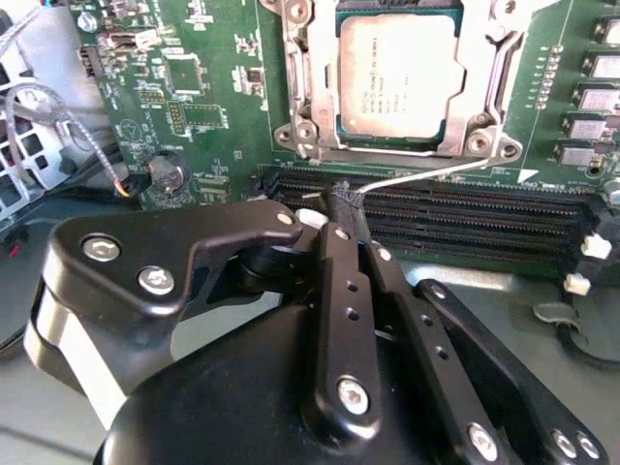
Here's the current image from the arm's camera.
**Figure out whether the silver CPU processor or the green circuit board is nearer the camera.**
The silver CPU processor

